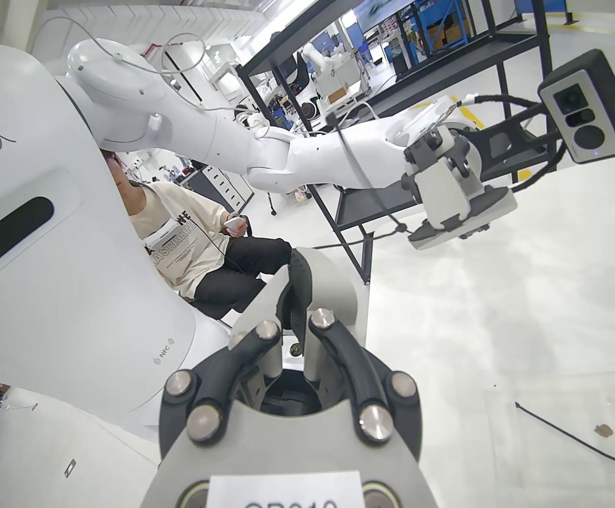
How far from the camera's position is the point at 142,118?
330 millimetres

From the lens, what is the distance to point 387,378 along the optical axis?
2.54 inches

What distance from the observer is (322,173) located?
35.9 cm

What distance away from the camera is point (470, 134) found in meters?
0.20

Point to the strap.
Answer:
[357, 169]

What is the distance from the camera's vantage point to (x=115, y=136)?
32.4cm

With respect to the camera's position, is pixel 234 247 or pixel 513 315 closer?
pixel 513 315

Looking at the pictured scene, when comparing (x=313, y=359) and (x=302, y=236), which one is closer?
(x=313, y=359)

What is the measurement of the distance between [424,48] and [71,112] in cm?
309.3

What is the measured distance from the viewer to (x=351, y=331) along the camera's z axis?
0.09 m

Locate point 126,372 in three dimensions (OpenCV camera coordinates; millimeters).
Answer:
(-229, 160, 291)

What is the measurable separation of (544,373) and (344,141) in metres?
0.35

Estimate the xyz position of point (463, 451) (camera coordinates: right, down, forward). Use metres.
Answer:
(0.163, 0.205, 0.219)

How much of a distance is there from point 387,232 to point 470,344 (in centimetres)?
27.1

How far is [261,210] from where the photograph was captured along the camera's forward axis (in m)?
2.33

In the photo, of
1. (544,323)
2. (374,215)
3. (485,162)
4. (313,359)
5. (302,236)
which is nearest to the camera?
(313,359)

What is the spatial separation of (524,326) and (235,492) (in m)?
0.36

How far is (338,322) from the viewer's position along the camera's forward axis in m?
0.08
